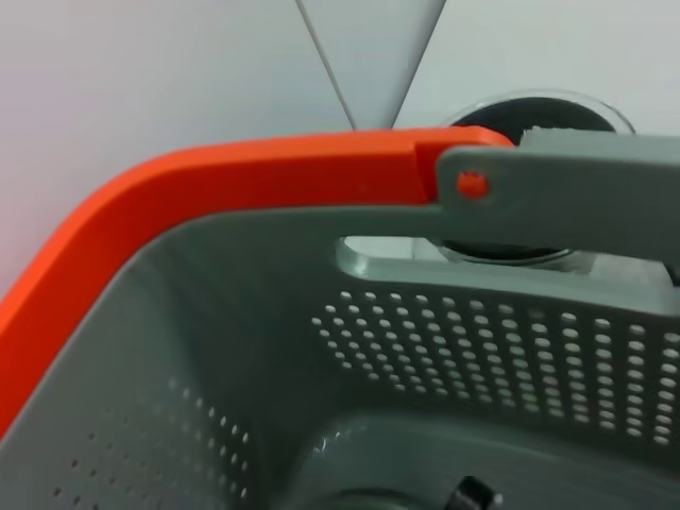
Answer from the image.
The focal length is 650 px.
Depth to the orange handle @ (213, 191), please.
0.209 m.
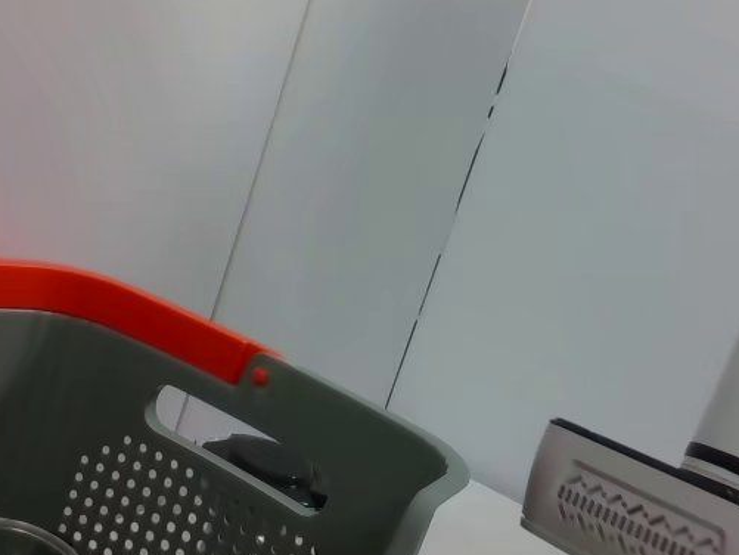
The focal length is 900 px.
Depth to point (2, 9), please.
0.416 m.
